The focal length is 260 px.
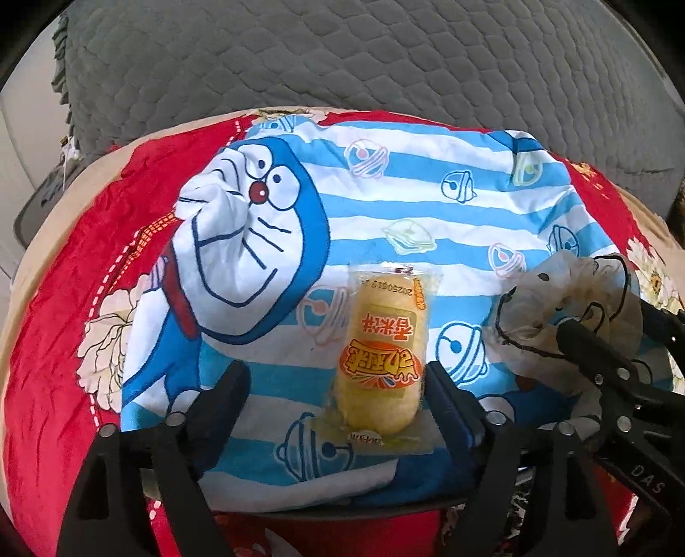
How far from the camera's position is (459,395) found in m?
0.083

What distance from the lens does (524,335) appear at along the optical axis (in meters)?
0.119

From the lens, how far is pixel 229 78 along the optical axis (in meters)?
0.296

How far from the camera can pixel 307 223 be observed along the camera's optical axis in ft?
0.626

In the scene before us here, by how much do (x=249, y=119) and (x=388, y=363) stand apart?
0.323m

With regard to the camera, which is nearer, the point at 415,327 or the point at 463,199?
the point at 415,327

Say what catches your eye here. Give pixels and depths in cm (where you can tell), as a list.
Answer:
- grey quilted cushion [364, 64]
- yellow snack packet [379, 358]: 11.2 cm
- striped cartoon cloth [385, 206]: 19.9 cm

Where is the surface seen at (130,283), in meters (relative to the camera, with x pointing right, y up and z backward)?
(-0.147, 0.007, -0.144)

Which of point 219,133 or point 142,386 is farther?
point 219,133

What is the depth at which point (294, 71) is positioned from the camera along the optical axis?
30.3cm

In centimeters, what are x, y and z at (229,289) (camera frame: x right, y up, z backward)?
(-6.6, 0.2, -15.1)

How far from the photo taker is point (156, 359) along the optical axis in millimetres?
98

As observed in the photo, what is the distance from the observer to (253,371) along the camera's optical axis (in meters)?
0.132

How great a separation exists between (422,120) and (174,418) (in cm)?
41.1

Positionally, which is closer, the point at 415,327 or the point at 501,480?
the point at 501,480

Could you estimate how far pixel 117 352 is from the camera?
12.0 cm

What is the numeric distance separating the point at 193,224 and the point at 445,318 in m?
0.150

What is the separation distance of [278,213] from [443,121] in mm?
378
